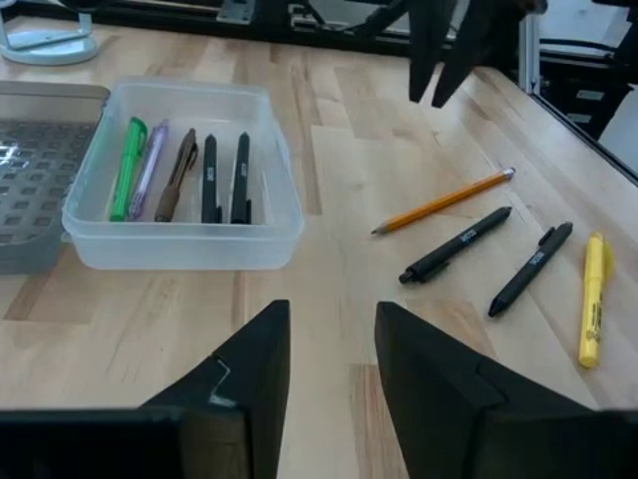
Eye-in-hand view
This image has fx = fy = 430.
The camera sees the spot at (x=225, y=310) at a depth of 24.9 cm.
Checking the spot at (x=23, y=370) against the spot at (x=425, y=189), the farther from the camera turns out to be the spot at (x=425, y=189).
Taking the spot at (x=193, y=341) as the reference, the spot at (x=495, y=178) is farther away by 18.2 cm.
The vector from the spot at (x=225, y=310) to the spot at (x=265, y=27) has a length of 55.9 cm.
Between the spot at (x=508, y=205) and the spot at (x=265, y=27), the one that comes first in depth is the spot at (x=508, y=205).
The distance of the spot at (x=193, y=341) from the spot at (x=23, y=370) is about 8.3 cm.
